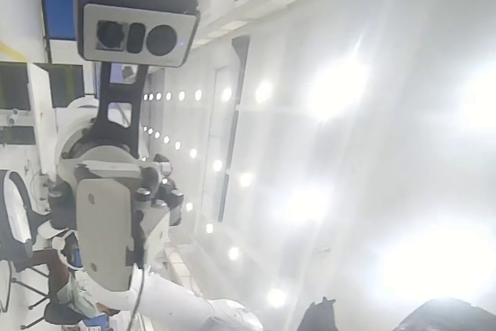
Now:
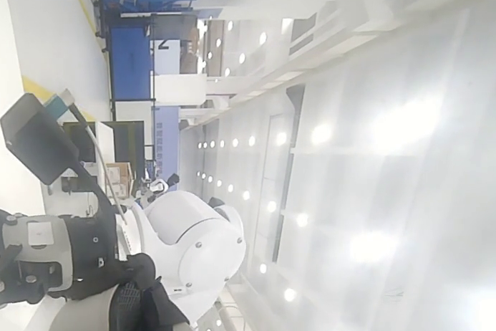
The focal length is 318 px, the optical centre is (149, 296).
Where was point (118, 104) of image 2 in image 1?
[53, 42]
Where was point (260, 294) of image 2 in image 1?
[207, 253]
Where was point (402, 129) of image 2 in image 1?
[336, 89]
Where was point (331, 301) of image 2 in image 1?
[270, 257]
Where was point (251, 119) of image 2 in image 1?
[197, 71]
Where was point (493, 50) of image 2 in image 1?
[416, 14]
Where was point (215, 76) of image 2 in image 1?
hidden
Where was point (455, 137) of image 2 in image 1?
[380, 100]
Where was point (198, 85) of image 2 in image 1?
hidden
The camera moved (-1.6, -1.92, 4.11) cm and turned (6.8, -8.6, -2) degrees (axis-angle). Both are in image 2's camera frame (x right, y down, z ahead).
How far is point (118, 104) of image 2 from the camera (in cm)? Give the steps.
In image 1: (53, 42)
Lens distortion: small
With the camera's turn undone = (53, 42) rotated by (-6.8, 8.6, 2) degrees = (116, 103)
Shift in x = 116 - 118 = -2 px, too small to triangulate
Estimated depth: about 554.0 cm
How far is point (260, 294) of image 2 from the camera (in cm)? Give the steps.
In image 1: (207, 253)
Lens distortion: small
With the camera's turn undone = (207, 253) rotated by (-6.8, 8.6, 2) degrees = (258, 293)
Shift in x = 258 - 260 = -2 px, too small to triangulate
Estimated depth: about 650.3 cm
